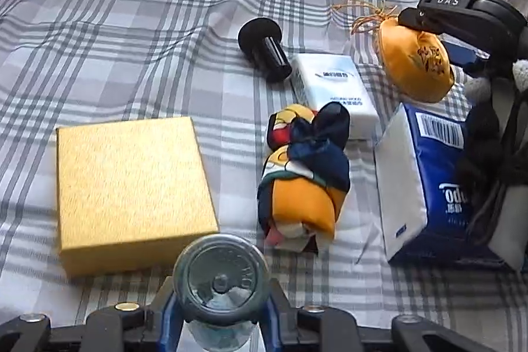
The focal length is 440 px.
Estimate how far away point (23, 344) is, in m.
0.081
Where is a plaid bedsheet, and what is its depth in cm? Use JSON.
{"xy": [46, 52], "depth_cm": 33.6}
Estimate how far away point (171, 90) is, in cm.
33.1
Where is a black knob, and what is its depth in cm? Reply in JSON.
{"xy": [265, 49], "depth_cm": 35.1}
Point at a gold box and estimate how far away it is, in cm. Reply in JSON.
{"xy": [131, 195], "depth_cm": 23.5}
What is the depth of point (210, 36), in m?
0.370
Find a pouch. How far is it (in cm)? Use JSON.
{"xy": [420, 61], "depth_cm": 31.1}
